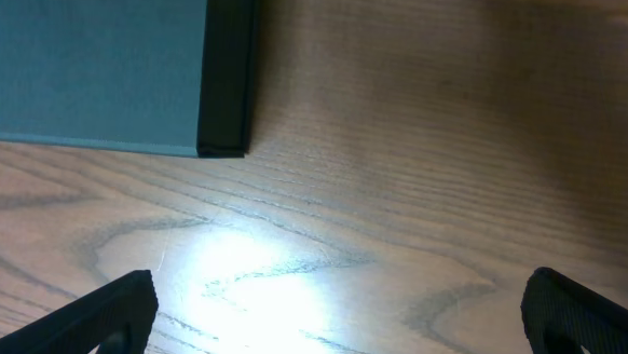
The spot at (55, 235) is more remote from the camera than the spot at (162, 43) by 9.8 cm.
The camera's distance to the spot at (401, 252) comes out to 23.1 cm.
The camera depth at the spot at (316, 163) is 23.3 cm.
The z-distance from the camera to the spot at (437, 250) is 22.9 cm.
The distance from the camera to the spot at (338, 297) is 23.6 cm.
